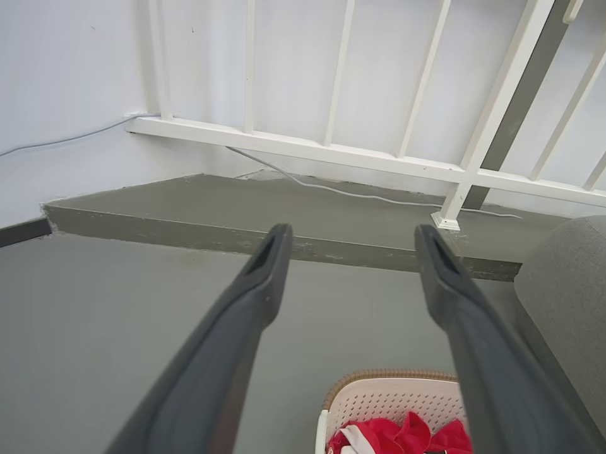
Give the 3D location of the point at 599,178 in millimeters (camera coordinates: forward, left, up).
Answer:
(731, -809, 131)

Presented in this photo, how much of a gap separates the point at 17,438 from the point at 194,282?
341 millimetres

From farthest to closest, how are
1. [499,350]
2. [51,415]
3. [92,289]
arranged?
[92,289]
[51,415]
[499,350]

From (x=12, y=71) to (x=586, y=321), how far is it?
1061mm

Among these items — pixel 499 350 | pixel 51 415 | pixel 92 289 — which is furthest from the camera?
pixel 92 289

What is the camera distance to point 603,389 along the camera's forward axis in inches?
15.67

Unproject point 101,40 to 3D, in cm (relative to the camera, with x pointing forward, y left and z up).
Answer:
(61.4, 38.8, 36.0)

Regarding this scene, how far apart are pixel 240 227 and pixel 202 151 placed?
0.969 ft

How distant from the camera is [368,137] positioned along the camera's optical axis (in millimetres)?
964

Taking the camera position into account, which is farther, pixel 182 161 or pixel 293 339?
pixel 182 161

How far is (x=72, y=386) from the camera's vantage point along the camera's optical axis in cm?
49.9

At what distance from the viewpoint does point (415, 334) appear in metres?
0.631

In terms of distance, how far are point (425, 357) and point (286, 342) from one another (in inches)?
10.77

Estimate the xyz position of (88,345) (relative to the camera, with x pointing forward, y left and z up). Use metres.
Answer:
(0.554, 0.357, -0.199)

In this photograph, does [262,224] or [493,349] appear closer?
[493,349]

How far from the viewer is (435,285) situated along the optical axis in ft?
0.261

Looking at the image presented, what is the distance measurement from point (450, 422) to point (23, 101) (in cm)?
92.6

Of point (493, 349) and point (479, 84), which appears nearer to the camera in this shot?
point (493, 349)

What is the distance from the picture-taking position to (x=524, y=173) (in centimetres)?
94.9

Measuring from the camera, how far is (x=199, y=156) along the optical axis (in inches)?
35.40

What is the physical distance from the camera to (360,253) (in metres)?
0.756

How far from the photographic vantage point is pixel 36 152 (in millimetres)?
654

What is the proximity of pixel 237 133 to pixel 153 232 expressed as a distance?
0.297 metres
